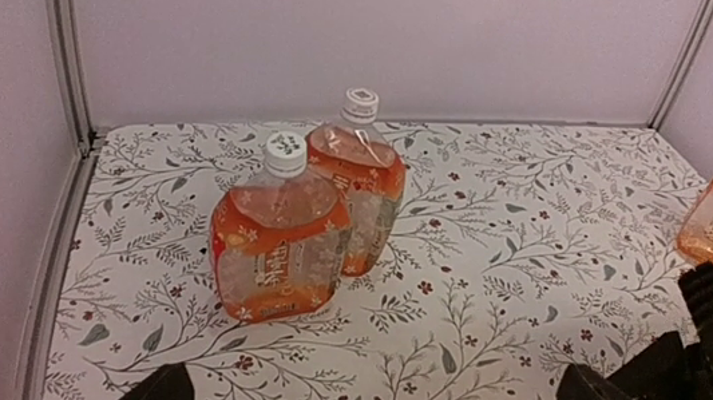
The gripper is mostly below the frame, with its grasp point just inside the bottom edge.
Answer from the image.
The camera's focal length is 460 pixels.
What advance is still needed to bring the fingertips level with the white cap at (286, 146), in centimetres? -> Estimated 22.8 cm.
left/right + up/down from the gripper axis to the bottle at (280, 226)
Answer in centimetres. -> Move the gripper 7.1 cm left and 9.9 cm down.
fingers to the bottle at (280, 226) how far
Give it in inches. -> 9.9 in, roughly.
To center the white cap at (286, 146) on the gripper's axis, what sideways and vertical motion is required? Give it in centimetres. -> Move 6.2 cm left and 3.8 cm down.
